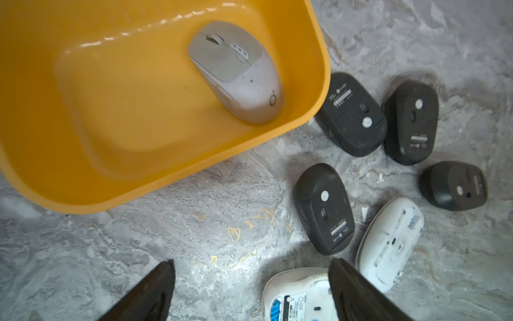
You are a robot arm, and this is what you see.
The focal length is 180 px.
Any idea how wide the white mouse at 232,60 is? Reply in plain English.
In reality, the white mouse at 232,60 is 0.06 m wide.
